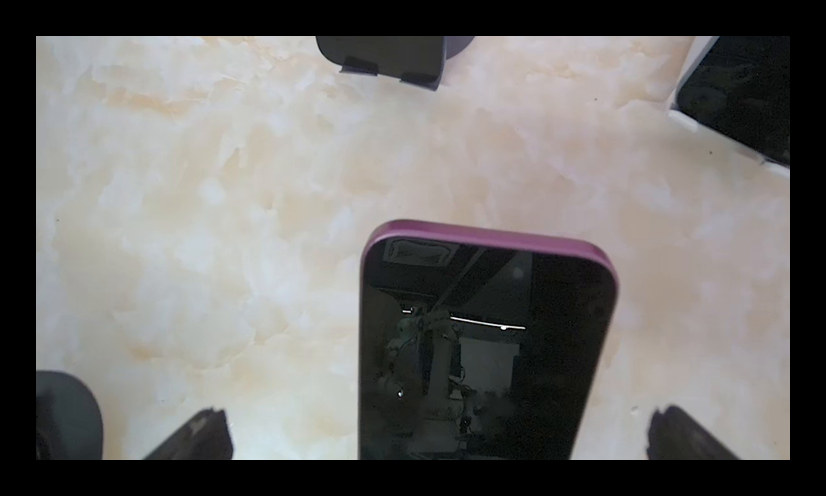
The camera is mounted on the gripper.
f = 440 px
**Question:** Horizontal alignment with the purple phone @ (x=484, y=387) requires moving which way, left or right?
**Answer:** Right.

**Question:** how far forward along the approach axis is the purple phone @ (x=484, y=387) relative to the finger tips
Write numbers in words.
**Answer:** Three centimetres.

